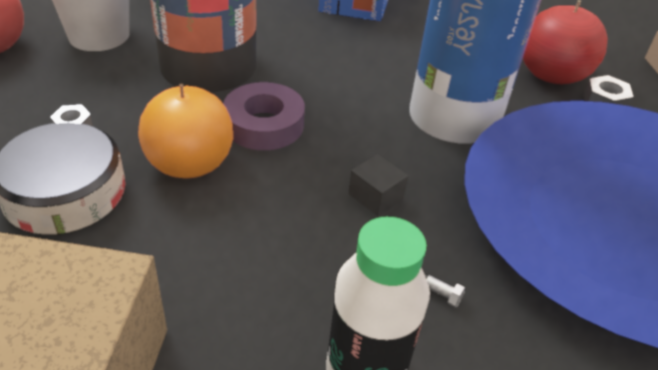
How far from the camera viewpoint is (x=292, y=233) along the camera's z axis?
1.409 ft

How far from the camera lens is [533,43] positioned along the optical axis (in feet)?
1.82

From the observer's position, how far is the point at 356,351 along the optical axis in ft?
1.02

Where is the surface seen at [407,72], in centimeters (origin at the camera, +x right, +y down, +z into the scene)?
(7.1, -10.3, 58.3)

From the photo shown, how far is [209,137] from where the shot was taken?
16.80 inches

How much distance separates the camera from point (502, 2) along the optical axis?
1.408ft

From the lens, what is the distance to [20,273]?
1.001 ft

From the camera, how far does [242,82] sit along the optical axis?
0.55 metres

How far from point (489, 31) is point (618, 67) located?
232mm

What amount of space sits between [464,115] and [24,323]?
1.125 feet

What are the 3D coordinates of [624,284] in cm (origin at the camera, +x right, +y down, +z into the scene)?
(18.6, 6.3, 41.4)

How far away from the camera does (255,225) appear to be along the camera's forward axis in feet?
1.42

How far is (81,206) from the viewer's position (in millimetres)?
401

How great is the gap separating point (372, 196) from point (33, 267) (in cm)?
22.5

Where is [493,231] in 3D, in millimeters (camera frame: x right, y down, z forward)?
(105, 30, 416)
